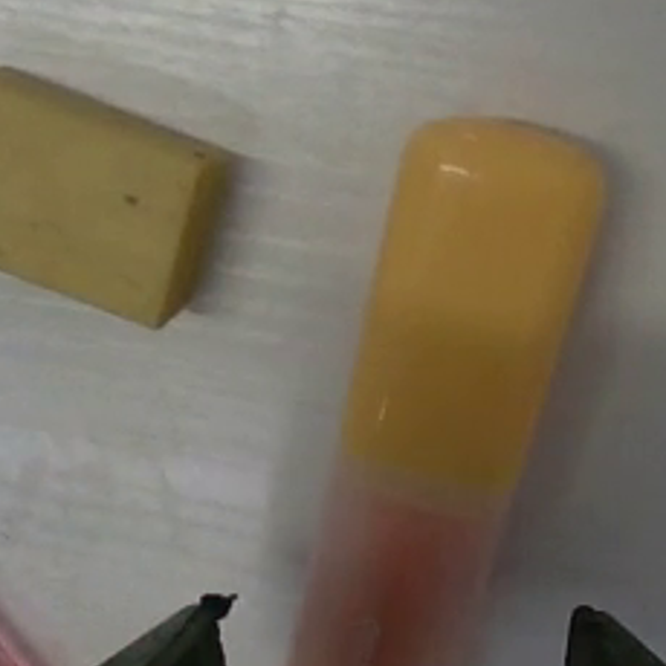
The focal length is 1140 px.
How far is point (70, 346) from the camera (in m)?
0.154
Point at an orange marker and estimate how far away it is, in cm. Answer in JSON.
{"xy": [427, 473], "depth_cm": 13.9}
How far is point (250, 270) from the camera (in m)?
0.147
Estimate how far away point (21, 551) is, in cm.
16.7
